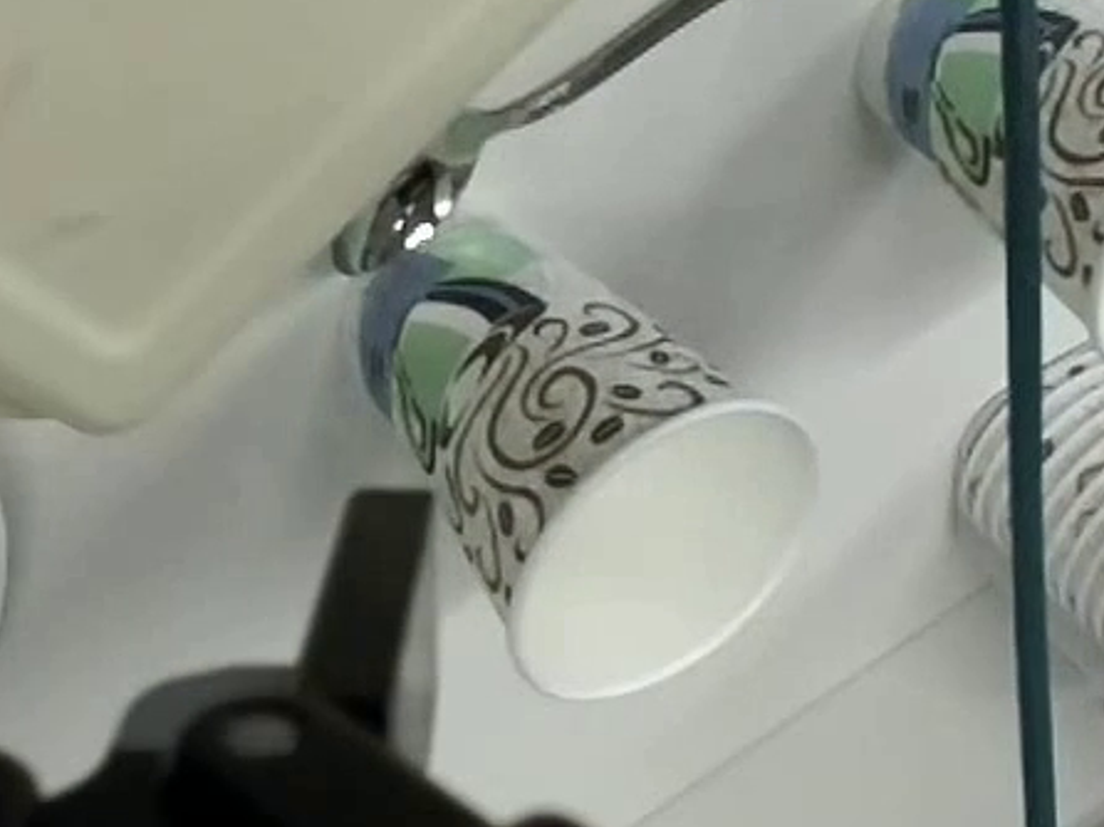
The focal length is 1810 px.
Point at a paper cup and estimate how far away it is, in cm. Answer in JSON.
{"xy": [625, 479], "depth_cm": 39.5}
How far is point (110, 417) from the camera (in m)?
0.35
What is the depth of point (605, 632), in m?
0.42
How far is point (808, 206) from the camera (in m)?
0.56
